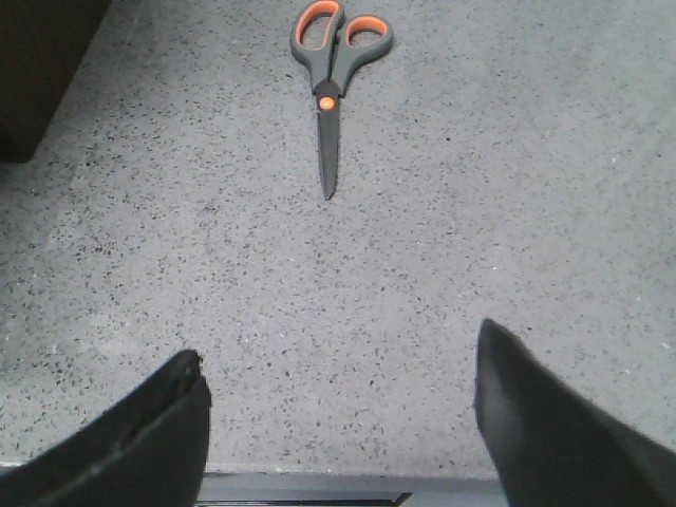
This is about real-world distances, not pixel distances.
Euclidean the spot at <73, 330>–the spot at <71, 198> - 9 cm
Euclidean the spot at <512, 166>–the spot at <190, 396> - 30 cm
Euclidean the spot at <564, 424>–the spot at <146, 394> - 7 cm
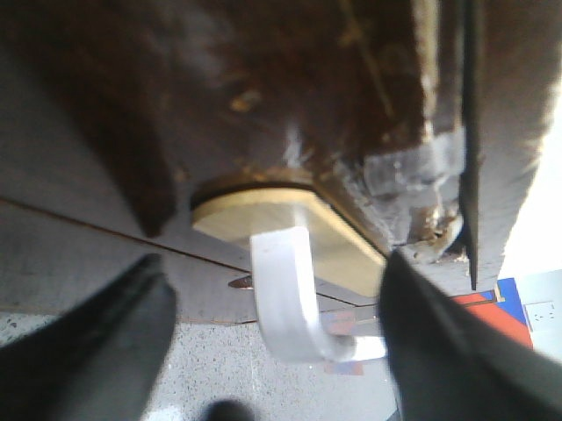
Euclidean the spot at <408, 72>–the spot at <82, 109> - 4 cm
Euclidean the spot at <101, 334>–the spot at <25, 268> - 6 cm
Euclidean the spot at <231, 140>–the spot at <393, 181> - 4 cm
